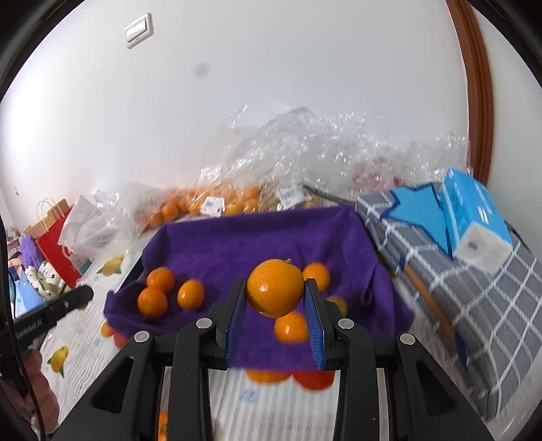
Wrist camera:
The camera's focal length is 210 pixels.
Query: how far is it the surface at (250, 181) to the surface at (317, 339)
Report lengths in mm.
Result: 370
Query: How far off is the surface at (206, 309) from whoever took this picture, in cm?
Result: 22.6
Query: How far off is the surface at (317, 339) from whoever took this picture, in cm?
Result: 7.7
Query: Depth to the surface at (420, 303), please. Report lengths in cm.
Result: 17.3
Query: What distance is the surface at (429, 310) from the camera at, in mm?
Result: 159
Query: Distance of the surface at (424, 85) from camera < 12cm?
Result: no
